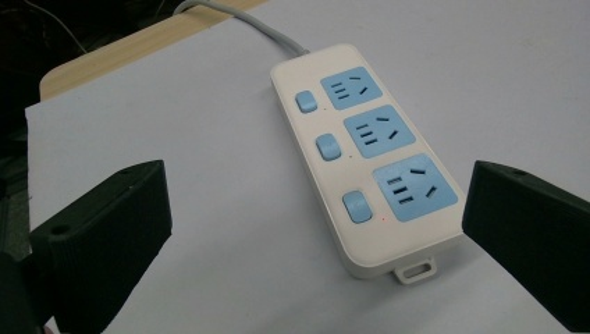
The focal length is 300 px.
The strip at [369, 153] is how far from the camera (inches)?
7.0 in.
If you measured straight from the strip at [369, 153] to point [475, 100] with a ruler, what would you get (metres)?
0.112 m.
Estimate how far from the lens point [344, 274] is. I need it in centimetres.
17.2 cm.
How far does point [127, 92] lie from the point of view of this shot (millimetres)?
289 mm.
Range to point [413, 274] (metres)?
0.165 m.
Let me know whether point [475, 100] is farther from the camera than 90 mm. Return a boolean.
True
